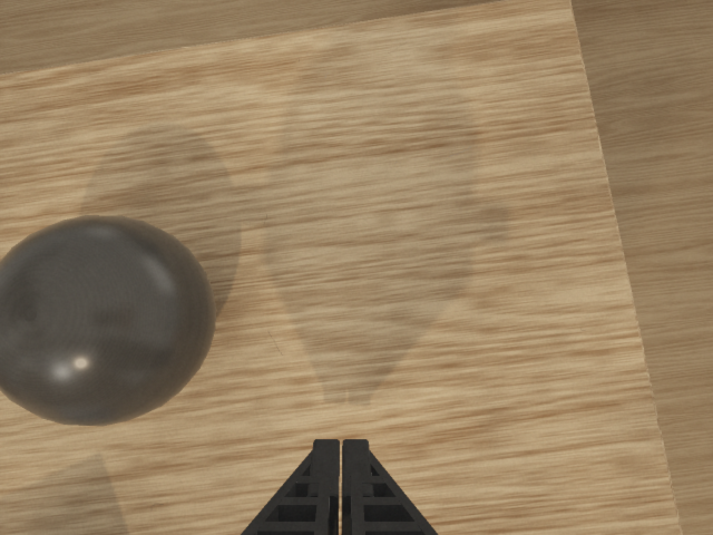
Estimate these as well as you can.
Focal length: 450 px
Input: Give me the direct distance from point (476, 501) to the ball at (101, 320).
Options: 0.6 in | 1.3 in | 2.7 in | 5.5 in
Output: 5.5 in
Input: I'd like the distance from the camera to the ball at (101, 320).
Options: 8.1 in | 4.6 in | 14.1 in
Output: 4.6 in
Input: How far back from the lens is point (99, 524)?
Options: 6.7 in | 4.7 in | 3.2 in
Output: 6.7 in
Input: Say the depth of point (650, 389).
Options: 6.6 in | 11.0 in
Output: 6.6 in
Input: what is distance of point (160, 400) to the camera
Options: 8.3 in | 5.4 in | 12.8 in | 19.7 in
Output: 5.4 in
Input: how far between point (650, 389) and point (711, 363)
Options: 45.3 in | 97.2 in | 208.5 in | 21.1 in
Output: 45.3 in
